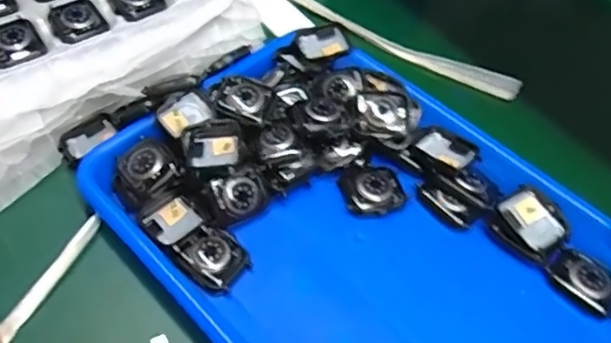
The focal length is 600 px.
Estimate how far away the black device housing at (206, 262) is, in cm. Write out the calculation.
Edges: (181, 240), (230, 287)
Physical size ≈ 4.4 cm
Apparent size = √((230 - 181)² + (287 - 240)²) = 68 px
Depth = focal length · physical size / apparent size = 600 · 4.4 / 68 = 38.8 cm
